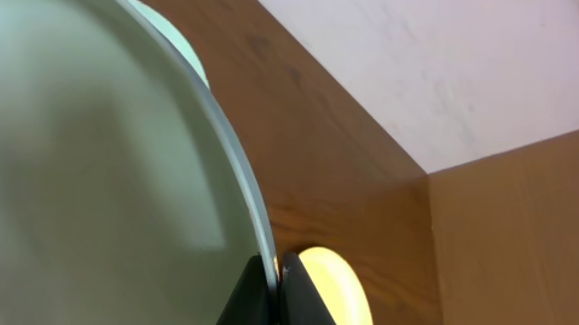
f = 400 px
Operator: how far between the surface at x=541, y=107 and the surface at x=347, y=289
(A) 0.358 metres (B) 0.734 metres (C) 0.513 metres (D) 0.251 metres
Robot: (C) 0.513 metres
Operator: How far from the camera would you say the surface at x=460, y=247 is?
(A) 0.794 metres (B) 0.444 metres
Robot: (A) 0.794 metres
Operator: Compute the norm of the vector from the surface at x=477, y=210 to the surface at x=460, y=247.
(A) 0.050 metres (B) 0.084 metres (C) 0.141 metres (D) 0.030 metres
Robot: (B) 0.084 metres
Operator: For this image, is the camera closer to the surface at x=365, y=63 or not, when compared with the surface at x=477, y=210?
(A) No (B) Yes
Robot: (B) Yes
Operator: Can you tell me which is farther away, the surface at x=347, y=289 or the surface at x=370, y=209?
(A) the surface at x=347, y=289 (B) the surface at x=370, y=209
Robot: (B) the surface at x=370, y=209
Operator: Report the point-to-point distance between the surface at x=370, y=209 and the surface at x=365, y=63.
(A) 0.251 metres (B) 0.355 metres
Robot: (A) 0.251 metres
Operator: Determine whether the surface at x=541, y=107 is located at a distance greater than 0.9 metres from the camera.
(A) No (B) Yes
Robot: (A) No
